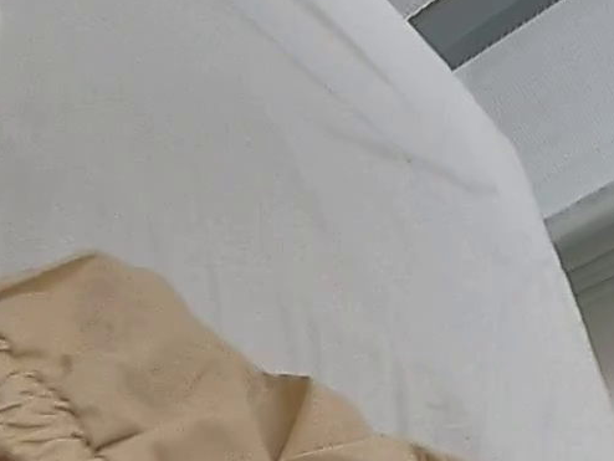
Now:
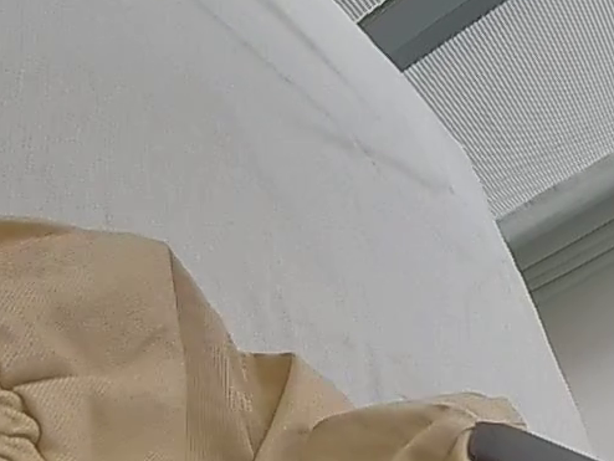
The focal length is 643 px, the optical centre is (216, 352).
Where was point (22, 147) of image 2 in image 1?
[76, 176]
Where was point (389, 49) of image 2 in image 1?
[443, 45]
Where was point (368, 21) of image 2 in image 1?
[422, 16]
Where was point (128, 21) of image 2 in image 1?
[176, 44]
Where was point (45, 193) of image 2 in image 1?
[95, 218]
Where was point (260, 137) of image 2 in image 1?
[300, 151]
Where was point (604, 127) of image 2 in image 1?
out of view
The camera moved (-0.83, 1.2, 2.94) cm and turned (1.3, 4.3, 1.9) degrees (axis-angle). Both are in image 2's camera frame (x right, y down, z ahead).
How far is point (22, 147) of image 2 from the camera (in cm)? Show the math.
In image 1: (76, 176)
Lens distortion: too large to triangulate
Depth ≈ 24.4 cm
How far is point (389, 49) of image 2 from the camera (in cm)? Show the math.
In image 1: (443, 45)
Lens distortion: too large to triangulate
Depth ≈ 134.6 cm
